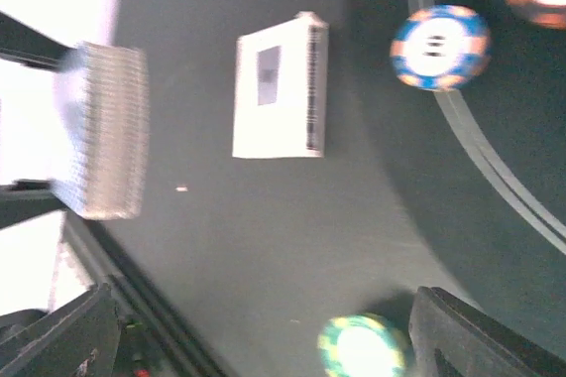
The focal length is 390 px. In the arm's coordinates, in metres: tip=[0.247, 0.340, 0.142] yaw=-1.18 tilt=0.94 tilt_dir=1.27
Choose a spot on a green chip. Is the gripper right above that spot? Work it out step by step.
Green chip: pixel (362, 349)
Where the gripper would land: (463, 258)
Gap right in the image ≈ -0.042 m
Gap up in the image ≈ -0.047 m
Image right, in the arm's axes = (cos(yaw), sin(yaw)) = (cos(-1.18), sin(-1.18)) = (0.381, -0.925)
Image up, in the arm's axes = (-sin(yaw), cos(yaw)) = (0.925, 0.381)
Move = gap right × image right + gap up × image up = -0.042 × (0.381, -0.925) + (-0.047) × (0.925, 0.381) = (-0.059, 0.021) m
New position = tip + move = (0.247, 0.340) + (-0.059, 0.021) = (0.188, 0.361) m
Distance to move = √((-0.059)² + 0.021²) = 0.063 m
Lined up (within 0.02 m)? 0.063 ≥ 0.02, so no
